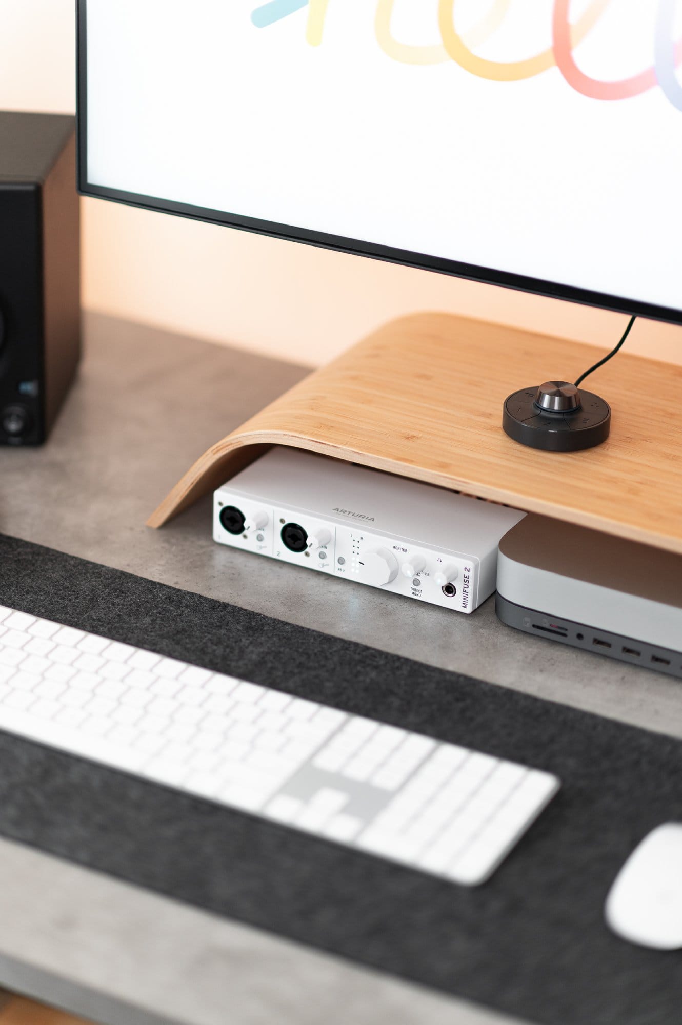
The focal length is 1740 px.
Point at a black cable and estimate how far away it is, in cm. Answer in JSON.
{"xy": [609, 354], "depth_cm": 121.1}
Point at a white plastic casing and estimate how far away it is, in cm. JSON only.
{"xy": [370, 525], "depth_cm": 117.5}
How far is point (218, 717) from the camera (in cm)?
102.8
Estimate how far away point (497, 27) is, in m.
1.096
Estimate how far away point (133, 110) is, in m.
1.215
